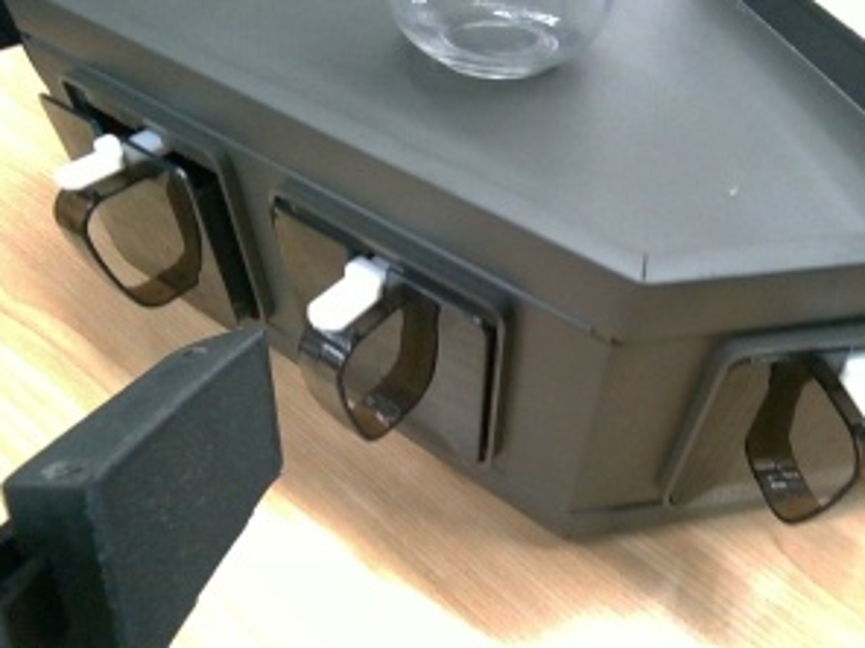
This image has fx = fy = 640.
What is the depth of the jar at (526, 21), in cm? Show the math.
Physical size ~ 7.0 cm
Opposite edges: (398, 21), (603, 21)
Apparent size = 603 - 398 = 205 px
Distance = focal length * physical size / apparent size = 640 * 7.0 / 205 = 21.9 cm
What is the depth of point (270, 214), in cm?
20.4
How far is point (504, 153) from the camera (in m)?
0.195
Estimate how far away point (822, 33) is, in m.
0.251
